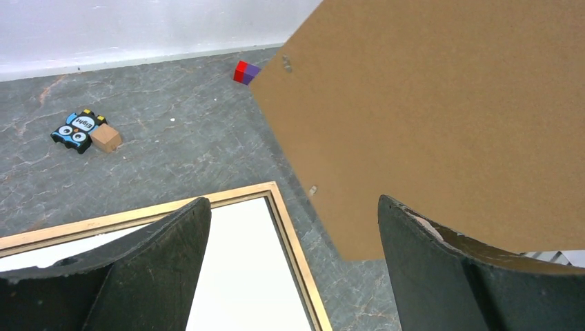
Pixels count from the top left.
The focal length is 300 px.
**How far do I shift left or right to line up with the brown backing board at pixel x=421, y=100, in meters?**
0.120 meters to the right

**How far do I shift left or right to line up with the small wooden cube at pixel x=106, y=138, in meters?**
0.298 meters to the left

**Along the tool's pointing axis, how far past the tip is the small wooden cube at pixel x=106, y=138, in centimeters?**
25.4 centimeters

